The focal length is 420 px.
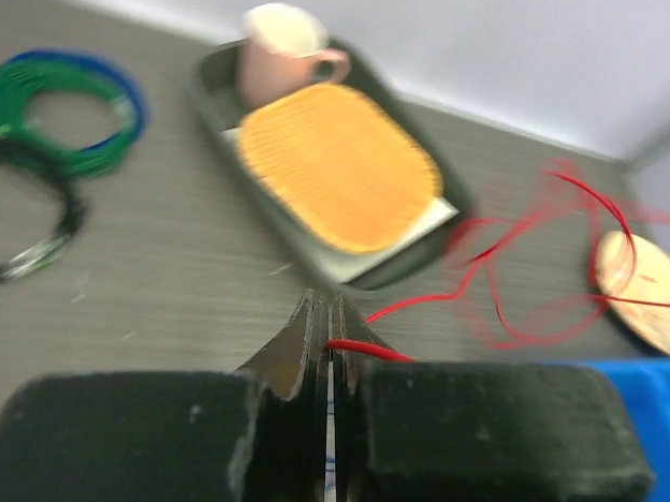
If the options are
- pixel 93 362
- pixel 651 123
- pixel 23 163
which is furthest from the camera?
pixel 651 123

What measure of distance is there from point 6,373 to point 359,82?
1.655 feet

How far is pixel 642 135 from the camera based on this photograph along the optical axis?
79.3 centimetres

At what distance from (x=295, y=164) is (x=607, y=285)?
0.48m

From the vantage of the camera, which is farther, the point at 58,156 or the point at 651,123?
the point at 651,123

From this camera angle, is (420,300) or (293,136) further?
(420,300)

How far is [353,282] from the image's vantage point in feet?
1.48

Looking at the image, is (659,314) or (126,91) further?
(659,314)

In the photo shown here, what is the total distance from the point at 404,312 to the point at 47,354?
0.34 m

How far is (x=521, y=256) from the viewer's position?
59.4 cm

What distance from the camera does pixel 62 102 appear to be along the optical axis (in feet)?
1.47

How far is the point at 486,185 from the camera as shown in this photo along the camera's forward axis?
25.22 inches

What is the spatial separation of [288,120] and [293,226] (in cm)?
12.7

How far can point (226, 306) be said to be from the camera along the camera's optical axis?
412mm

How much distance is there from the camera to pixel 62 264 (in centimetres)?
37.7

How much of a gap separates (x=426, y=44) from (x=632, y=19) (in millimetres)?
292

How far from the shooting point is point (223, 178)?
0.48 metres

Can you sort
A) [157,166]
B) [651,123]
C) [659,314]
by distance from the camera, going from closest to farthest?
1. [157,166]
2. [659,314]
3. [651,123]

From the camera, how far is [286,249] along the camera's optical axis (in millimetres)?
450

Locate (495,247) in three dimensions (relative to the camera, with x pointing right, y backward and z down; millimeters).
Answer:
(223, -584, -5)

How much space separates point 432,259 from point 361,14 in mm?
353

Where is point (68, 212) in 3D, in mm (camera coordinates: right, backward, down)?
(-246, -388, -35)

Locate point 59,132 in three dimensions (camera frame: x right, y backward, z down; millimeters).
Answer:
(-283, -431, -122)
